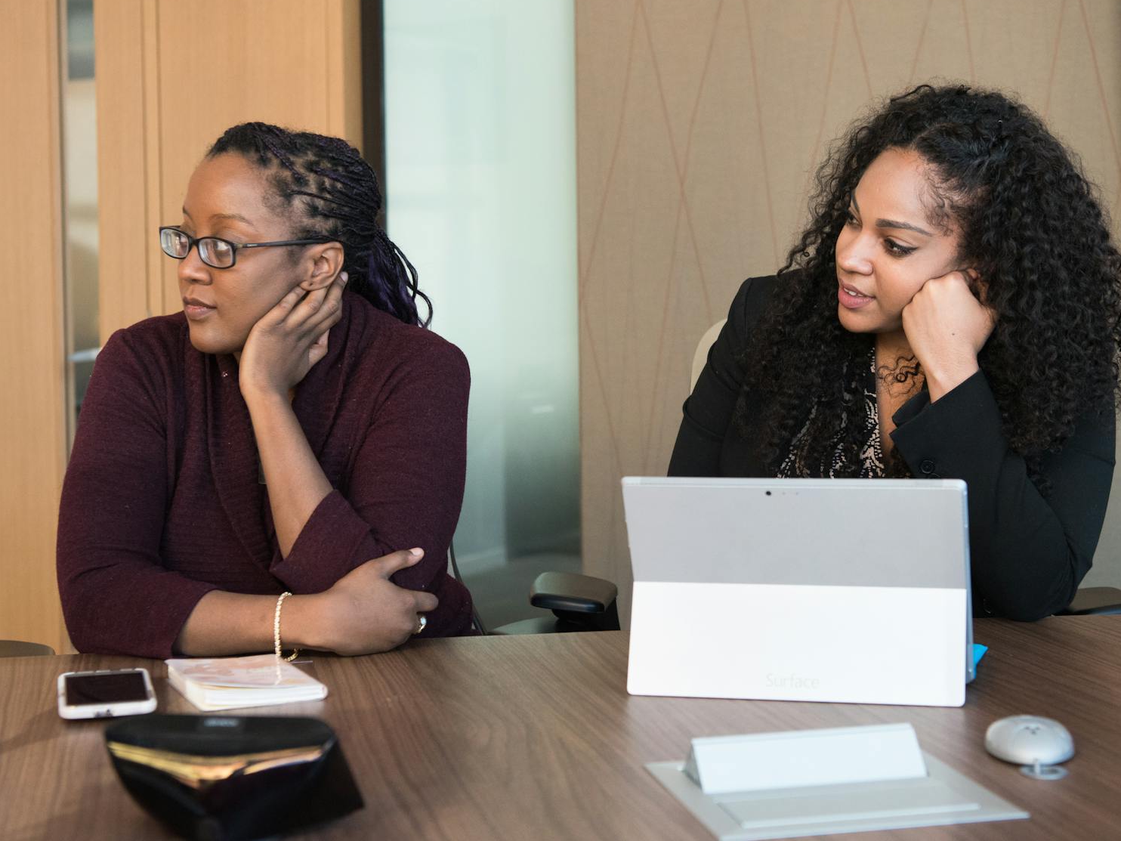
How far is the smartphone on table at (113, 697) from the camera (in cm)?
115.7
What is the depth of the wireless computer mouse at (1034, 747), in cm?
101.9
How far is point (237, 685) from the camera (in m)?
1.191
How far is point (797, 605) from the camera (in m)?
1.199
